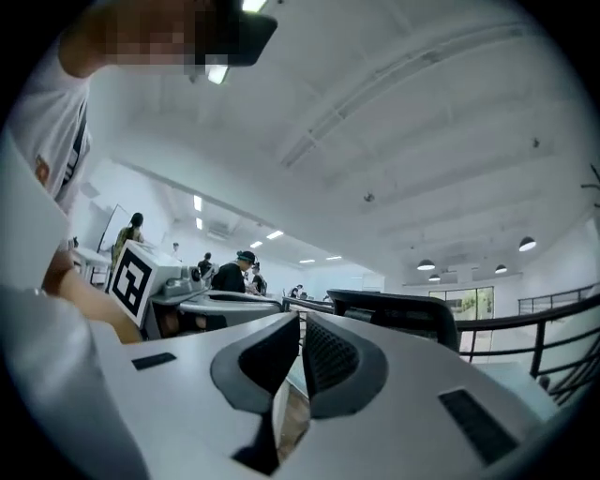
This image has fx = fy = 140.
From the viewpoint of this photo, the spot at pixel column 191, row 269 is 16 cm away.
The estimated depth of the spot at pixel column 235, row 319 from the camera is 11 cm.
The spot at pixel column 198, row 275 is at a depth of 17 cm.
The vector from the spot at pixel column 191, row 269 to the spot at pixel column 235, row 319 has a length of 11 cm.
